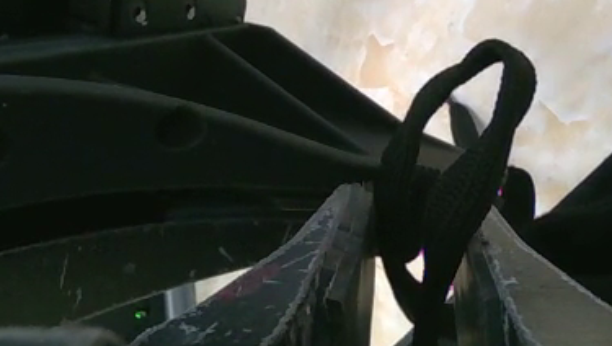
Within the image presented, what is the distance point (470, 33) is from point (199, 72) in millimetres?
174

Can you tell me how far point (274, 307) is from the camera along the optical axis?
8.6cm

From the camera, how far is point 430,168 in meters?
0.16

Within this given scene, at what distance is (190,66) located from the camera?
0.546 feet

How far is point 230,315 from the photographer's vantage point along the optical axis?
0.08 meters

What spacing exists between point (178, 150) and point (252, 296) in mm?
53

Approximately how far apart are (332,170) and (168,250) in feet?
0.12

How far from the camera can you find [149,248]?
144mm

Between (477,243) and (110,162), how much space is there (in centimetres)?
6.5

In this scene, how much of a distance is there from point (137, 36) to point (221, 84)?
0.073ft

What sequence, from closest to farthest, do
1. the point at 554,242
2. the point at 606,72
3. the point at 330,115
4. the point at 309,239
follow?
the point at 309,239 → the point at 554,242 → the point at 330,115 → the point at 606,72

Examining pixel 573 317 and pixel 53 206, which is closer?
pixel 573 317

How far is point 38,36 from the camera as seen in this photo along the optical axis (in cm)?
15.2

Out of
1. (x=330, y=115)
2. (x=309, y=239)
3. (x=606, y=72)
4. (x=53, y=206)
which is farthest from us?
(x=606, y=72)

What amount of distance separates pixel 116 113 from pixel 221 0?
6.5 cm

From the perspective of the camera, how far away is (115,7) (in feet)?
0.50

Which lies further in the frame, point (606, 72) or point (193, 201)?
point (606, 72)

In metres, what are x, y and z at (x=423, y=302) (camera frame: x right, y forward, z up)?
(0.022, 0.129, -0.023)

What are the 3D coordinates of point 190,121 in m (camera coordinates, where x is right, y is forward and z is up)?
(-0.021, 0.139, 0.010)

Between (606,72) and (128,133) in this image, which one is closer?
(128,133)

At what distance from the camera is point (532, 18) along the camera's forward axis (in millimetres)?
273

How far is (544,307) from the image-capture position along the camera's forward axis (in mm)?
82

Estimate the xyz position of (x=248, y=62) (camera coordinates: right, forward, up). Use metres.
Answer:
(-0.014, 0.188, 0.029)
